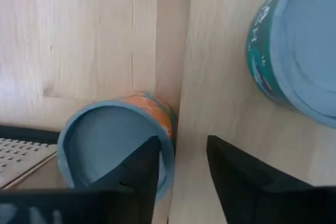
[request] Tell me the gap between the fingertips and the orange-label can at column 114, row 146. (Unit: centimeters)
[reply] 3.8
